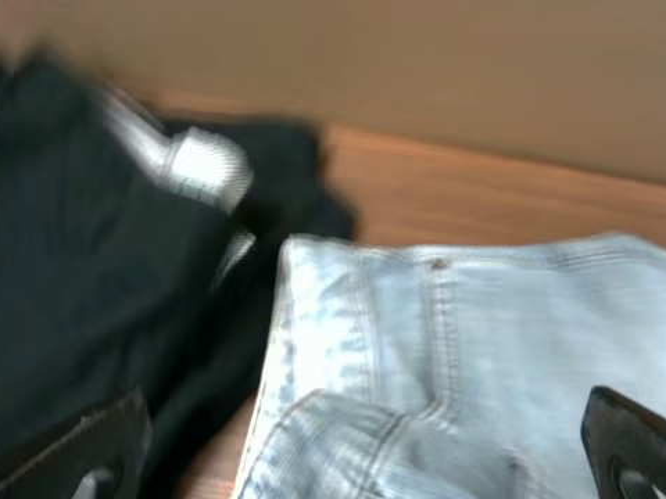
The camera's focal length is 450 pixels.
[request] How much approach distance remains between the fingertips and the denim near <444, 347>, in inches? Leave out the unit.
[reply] 6
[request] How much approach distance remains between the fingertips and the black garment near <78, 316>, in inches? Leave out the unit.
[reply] 4
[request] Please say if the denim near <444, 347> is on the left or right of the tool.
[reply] right
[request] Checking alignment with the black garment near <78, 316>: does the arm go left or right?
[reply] left
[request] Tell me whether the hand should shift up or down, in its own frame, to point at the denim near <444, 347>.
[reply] down
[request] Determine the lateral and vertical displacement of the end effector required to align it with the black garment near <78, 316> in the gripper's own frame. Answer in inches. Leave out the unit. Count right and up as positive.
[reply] (-5, -2)
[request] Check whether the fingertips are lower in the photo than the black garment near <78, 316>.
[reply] yes
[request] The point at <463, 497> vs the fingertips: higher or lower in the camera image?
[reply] lower
